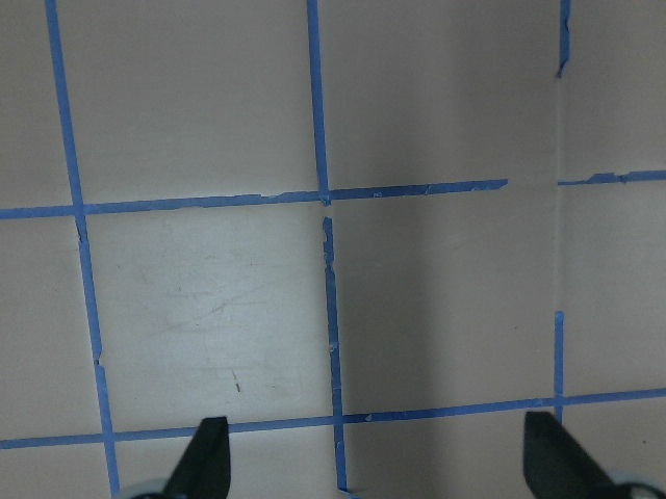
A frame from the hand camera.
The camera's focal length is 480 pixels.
1. Could you check which is nearer to the camera, the spot at pixel (314, 397) or the spot at pixel (573, 447)? Tell me briefly.
Going with the spot at pixel (573, 447).
2. What's the depth to the spot at pixel (619, 49) in centimetres? Tell me briefly.
Estimated at 47.9 centimeters.
3. what depth is the spot at pixel (579, 203) at
(Unit: centimetres) Tell me briefly.
It's 50.0 centimeters away.
4. What's the camera's distance to the spot at pixel (156, 33) in centimetres? Tell me briefly.
The depth is 45.5 centimeters.
5. Please compute the straight-line distance between the spot at pixel (573, 447) and the spot at pixel (156, 33). (Unit: centimetres) Tell me briefly.
roughly 47.8 centimeters
